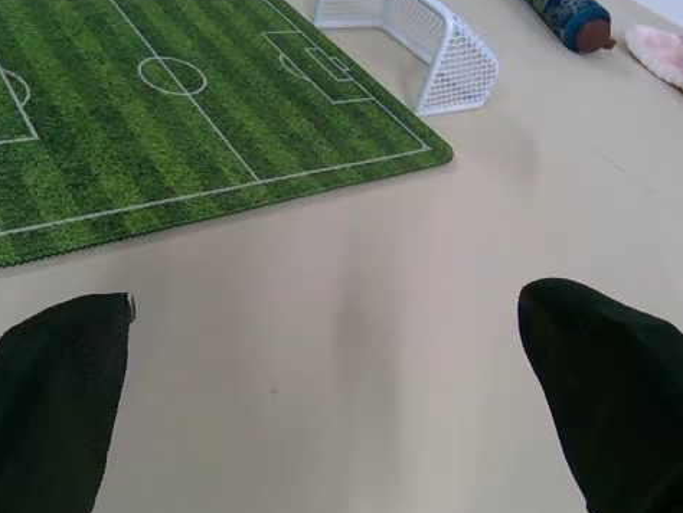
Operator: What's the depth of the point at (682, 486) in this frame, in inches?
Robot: approximately 2.6 in
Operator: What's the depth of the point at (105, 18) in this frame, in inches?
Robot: approximately 11.9 in
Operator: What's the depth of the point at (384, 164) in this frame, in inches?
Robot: approximately 10.9 in
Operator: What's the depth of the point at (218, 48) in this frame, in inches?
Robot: approximately 12.4 in
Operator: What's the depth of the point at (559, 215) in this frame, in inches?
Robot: approximately 11.6 in
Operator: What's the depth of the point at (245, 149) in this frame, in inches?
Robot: approximately 10.0 in
